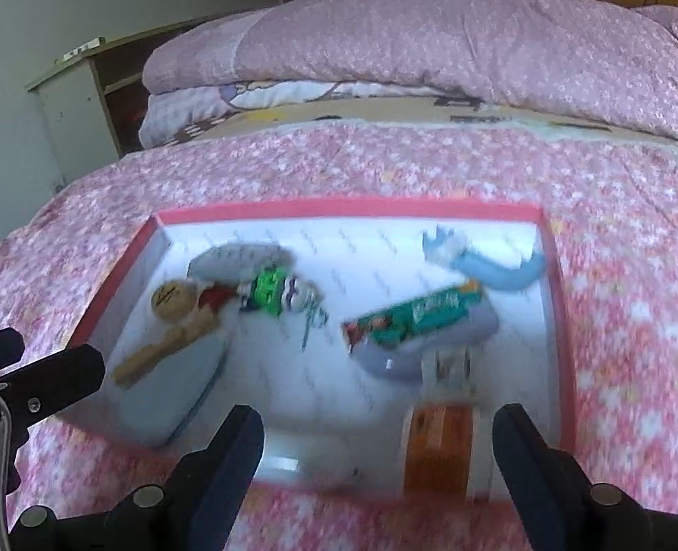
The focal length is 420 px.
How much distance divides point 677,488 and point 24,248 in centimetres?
63.7

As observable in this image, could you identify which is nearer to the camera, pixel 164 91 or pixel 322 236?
pixel 322 236

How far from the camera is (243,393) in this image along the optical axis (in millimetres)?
217

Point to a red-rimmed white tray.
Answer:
(560, 335)

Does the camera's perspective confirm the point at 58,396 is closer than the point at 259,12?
Yes

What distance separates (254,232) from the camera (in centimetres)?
29.8

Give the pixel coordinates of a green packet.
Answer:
[421,316]

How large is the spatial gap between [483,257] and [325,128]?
34.3 centimetres

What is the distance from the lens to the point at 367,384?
0.206 m

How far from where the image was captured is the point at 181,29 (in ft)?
4.781

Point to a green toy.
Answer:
(270, 285)

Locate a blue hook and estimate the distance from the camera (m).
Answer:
[490, 264], 0.227 m

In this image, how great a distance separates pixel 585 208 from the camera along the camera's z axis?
0.998 feet

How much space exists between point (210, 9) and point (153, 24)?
58.0cm

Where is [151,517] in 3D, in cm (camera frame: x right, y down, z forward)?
(-3.7, 4.5, 6.5)

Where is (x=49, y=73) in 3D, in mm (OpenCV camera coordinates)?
(-1062, -738, 1136)

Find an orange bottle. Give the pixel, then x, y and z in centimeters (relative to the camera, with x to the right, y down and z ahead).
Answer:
(442, 448), at (3.6, 6.1, 13.7)

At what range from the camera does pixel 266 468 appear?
0.489 feet

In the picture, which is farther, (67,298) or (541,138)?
(541,138)

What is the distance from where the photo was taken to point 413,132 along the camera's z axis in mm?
481

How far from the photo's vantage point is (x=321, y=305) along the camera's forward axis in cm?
24.7

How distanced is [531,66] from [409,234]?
0.476 m
